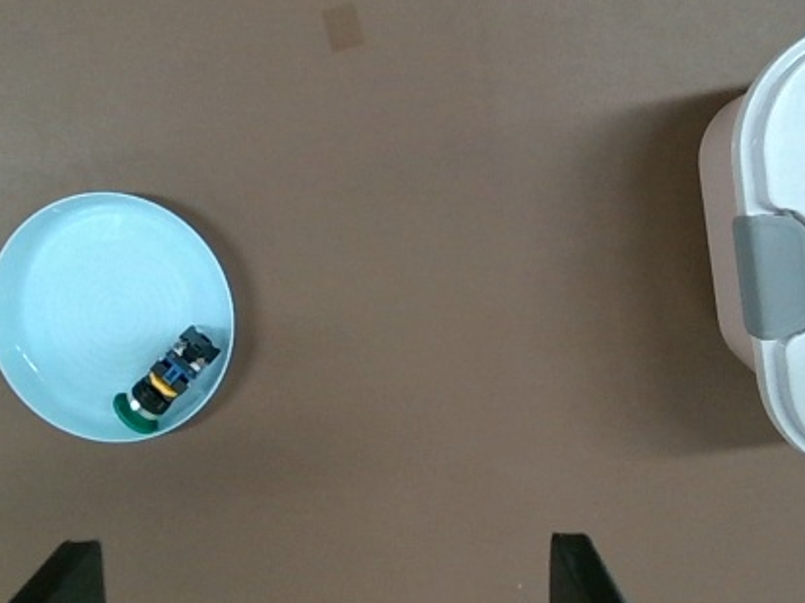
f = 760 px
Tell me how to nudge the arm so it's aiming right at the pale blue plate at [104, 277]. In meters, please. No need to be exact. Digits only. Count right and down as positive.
[-0.19, -0.02]

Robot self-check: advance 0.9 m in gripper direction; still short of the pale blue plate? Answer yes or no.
no

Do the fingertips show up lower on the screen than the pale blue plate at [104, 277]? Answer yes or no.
yes

